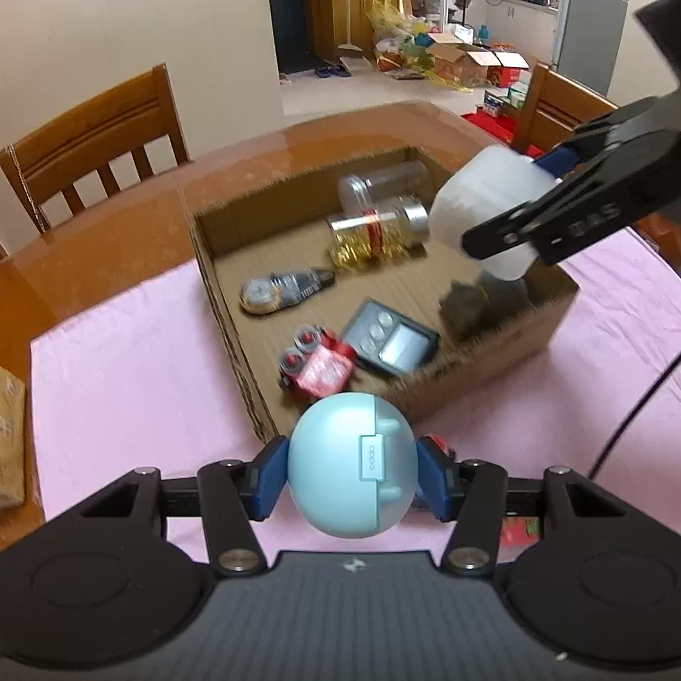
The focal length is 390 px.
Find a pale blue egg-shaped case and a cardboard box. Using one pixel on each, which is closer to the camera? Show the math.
Pale blue egg-shaped case: at (353, 465), depth: about 13.1 cm
Cardboard box: at (232, 334), depth: about 26.4 cm
Comparison: 13.1 < 26.4
Closer to the camera: pale blue egg-shaped case
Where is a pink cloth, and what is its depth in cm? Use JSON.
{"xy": [122, 366], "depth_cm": 32.2}
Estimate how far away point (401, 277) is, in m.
0.353
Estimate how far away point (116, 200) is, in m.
0.483
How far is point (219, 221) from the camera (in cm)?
34.8
